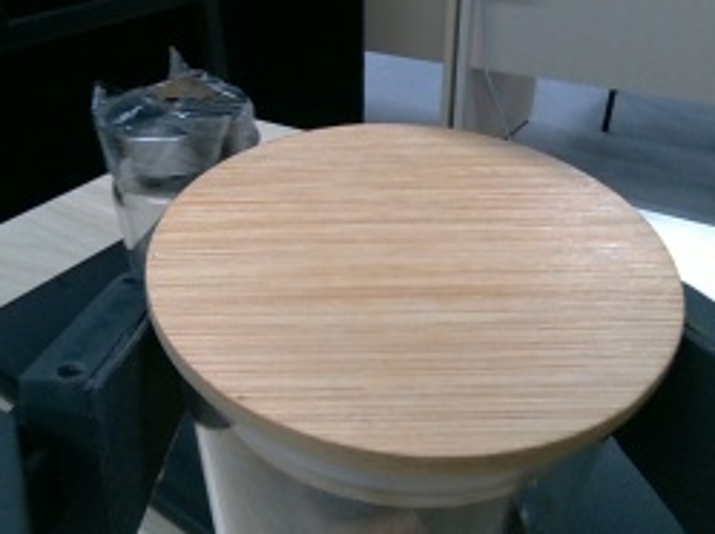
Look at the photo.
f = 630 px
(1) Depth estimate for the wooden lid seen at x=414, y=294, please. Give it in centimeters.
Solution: 6.3
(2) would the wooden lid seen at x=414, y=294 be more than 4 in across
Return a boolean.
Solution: false
